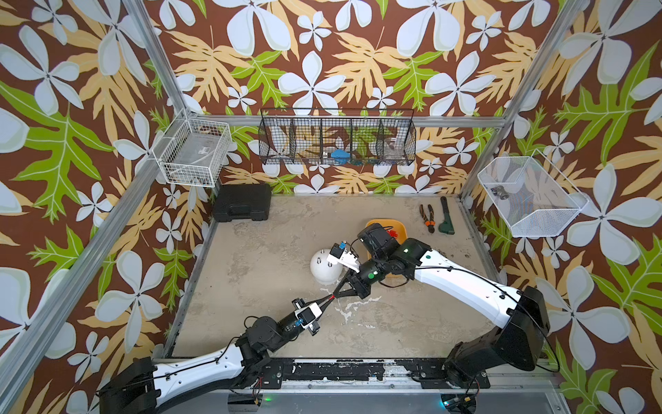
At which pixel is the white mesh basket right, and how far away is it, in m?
(512, 183), 0.916 m
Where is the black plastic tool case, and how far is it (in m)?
(245, 201), 1.206 m
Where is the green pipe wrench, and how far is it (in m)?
(447, 226), 1.102 m
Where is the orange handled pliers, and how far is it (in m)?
(430, 224), 1.110 m
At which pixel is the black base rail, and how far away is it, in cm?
(428, 373), 74.0 cm
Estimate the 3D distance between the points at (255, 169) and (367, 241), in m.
0.743
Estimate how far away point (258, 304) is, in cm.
89.8
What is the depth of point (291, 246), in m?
1.045
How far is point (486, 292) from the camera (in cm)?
46.1
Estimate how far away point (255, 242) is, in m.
1.060
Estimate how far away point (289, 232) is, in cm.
109.1
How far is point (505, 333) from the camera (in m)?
0.428
